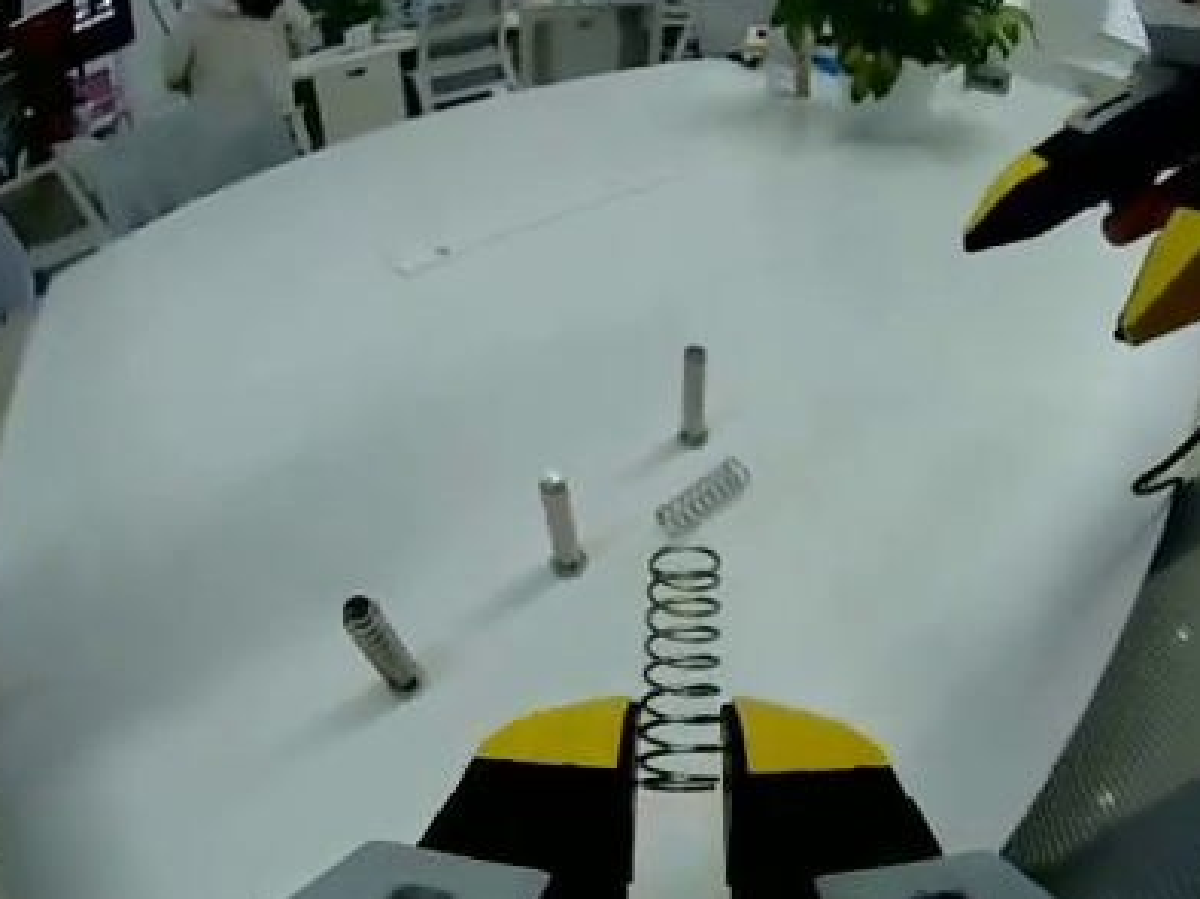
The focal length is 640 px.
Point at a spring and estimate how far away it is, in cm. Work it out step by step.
Position in the image: (724, 484)
Opposite edges: (662, 529), (745, 468)
Span in the image = √((745 - 662)² + (529 - 468)²) = 103 px
True span ≈ 5.4 cm
Depth = focal length × true span / span in the image = 640 × 5.4 / 103 = 33.6 cm
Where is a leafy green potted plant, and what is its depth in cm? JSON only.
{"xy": [906, 13], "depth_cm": 68.7}
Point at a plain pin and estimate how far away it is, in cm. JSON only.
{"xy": [557, 499], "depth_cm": 25.6}
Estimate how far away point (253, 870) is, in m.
0.159
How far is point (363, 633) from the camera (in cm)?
20.2
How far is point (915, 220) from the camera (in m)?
0.612
